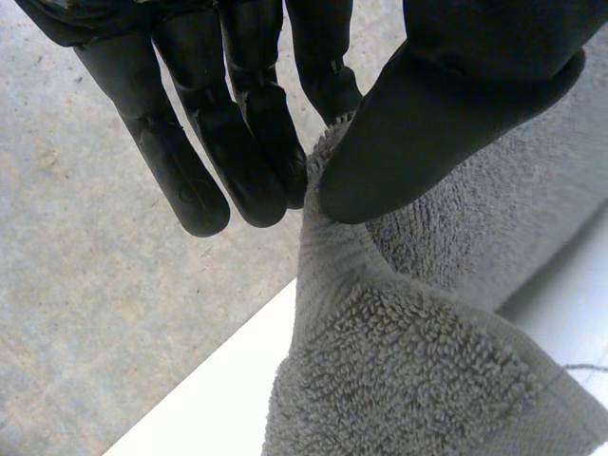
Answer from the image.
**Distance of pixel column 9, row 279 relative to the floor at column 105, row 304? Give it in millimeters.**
about 137 millimeters

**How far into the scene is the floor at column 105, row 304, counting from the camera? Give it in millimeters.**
about 597 millimeters

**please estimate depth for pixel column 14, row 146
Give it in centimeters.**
about 56.4 centimeters

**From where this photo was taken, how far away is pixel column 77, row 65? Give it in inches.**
about 23.6 inches

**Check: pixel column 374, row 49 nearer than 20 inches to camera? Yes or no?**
no

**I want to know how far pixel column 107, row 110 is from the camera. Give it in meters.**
about 0.612 meters

